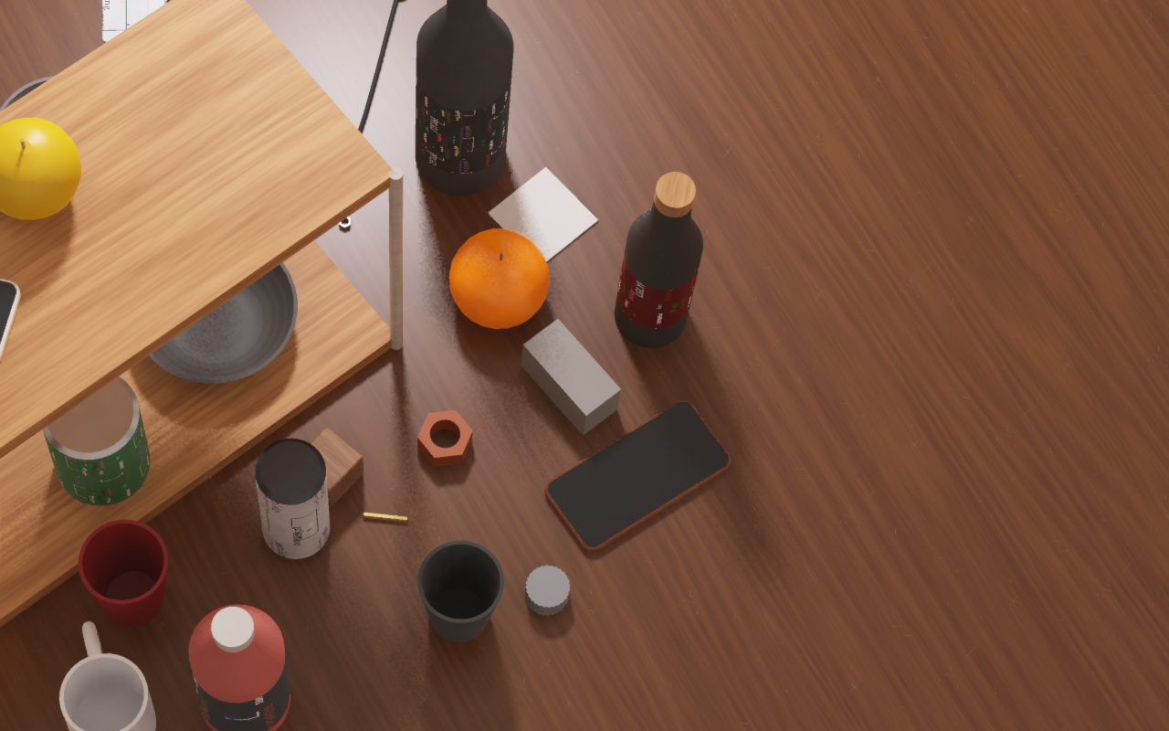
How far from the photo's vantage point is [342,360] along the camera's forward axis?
228.1 cm

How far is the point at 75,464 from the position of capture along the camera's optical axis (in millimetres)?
2136

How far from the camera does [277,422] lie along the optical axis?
2261 mm

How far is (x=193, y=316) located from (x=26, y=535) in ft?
1.08

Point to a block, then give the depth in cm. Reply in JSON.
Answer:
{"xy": [570, 376], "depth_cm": 225.9}

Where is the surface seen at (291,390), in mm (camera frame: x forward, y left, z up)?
(2269, 234, -20)

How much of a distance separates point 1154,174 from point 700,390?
0.44m

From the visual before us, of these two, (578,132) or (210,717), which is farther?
(578,132)

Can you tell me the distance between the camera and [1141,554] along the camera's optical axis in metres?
2.28

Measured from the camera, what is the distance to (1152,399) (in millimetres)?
2329

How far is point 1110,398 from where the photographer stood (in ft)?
7.64

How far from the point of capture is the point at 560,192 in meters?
2.37

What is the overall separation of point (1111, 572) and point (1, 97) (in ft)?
3.27

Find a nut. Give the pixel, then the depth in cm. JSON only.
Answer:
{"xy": [443, 423], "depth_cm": 227.0}

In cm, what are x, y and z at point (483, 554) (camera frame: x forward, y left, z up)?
(216.2, 7.7, -14.4)

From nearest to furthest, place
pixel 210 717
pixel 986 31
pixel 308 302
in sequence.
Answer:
pixel 210 717, pixel 308 302, pixel 986 31

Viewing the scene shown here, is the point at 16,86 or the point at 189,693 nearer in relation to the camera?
the point at 189,693

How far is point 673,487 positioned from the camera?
226.5 centimetres

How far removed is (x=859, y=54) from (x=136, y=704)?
0.83 meters
